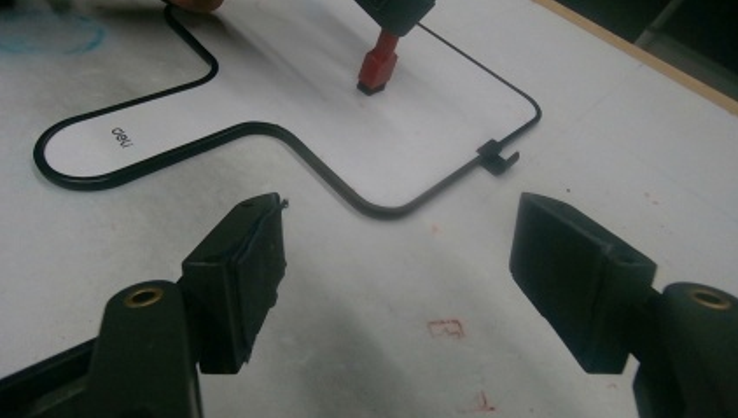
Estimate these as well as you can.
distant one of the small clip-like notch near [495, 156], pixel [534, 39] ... pixel [534, 39]
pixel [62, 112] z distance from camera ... 168 millimeters
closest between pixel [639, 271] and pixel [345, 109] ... pixel [639, 271]
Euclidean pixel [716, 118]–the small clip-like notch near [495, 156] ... 240 millimeters
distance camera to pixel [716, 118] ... 306 millimeters
